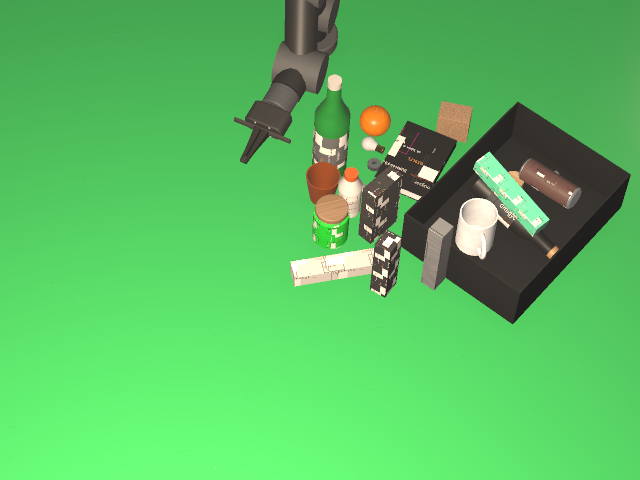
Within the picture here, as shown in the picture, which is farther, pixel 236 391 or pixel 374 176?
pixel 374 176

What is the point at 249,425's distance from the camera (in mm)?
3707

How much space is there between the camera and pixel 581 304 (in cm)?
389.9

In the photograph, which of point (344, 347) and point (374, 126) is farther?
point (374, 126)

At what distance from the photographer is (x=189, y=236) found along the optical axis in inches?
155.87

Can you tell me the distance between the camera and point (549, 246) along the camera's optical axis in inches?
154.89

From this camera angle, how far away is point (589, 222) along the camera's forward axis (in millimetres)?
3894

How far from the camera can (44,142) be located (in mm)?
4086

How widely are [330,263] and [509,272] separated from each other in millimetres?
383

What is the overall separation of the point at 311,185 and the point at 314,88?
211 mm

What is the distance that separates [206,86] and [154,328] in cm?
65.0

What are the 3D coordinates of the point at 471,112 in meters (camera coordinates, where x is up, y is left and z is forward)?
(0.281, -0.334, 4.088)

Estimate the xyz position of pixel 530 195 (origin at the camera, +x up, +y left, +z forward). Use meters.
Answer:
(0.097, -0.460, 4.050)

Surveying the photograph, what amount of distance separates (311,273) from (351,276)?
9.2 cm

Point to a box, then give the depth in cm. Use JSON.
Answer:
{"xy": [454, 121], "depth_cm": 407.6}

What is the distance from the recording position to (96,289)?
3.88 m

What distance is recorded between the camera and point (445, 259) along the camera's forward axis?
3844mm

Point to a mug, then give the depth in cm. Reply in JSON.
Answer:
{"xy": [476, 227], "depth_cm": 399.2}

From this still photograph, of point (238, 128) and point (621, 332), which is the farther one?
point (238, 128)
